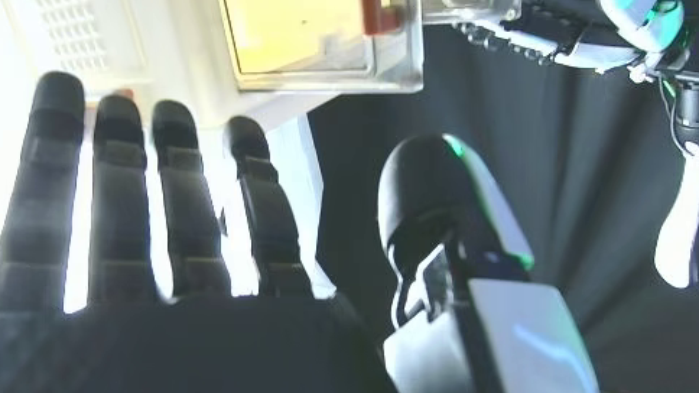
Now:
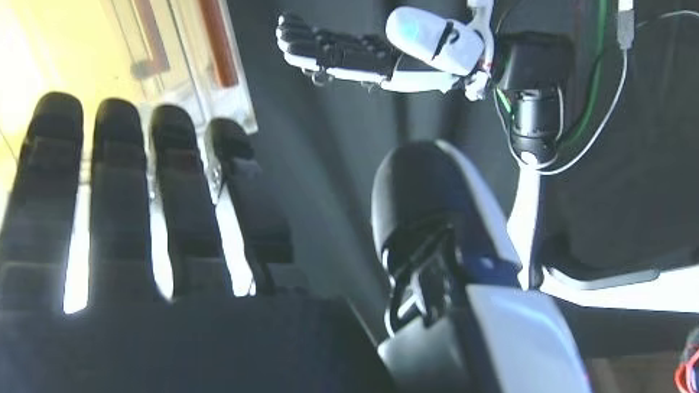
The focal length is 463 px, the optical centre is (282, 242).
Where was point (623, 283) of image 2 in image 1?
out of view
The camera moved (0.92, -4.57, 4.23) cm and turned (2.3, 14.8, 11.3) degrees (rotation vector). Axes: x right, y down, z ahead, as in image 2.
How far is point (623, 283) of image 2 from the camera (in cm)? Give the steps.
Match in image 1: out of view, so can't triangulate
Depth by eye ≈ 45.9 cm
